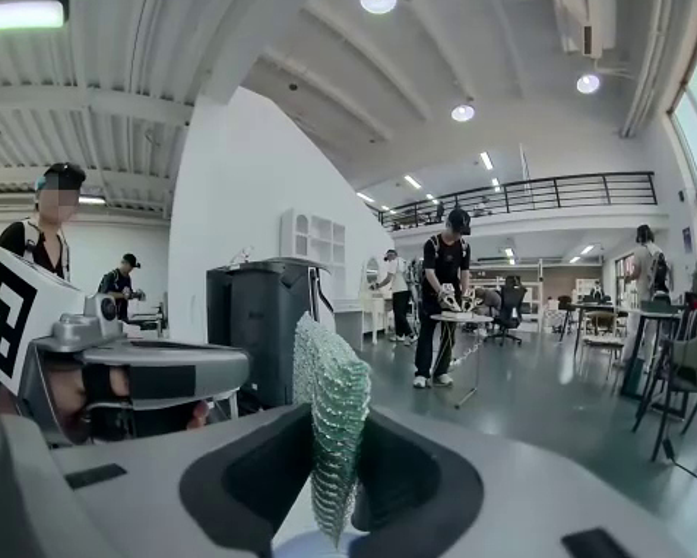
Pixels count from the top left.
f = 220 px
- farthest of the spot at (370, 232) and the spot at (491, 349): the spot at (370, 232)
- true distance the spot at (222, 306) to the spot at (370, 232): 3.0 m
- 3D distance between the spot at (404, 348) and the spot at (222, 303): 2.5 m
- distant one of the spot at (222, 303), the spot at (341, 284): the spot at (341, 284)
- foreground pick, the spot at (404, 348) vs the spot at (222, 306): the spot at (222, 306)
